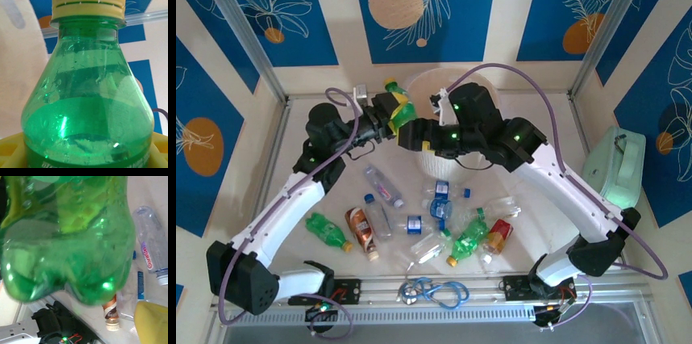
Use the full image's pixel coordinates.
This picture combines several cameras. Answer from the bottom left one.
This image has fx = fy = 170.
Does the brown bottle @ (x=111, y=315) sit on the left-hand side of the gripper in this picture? nope
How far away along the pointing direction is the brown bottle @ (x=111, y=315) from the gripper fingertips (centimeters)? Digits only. 23.5
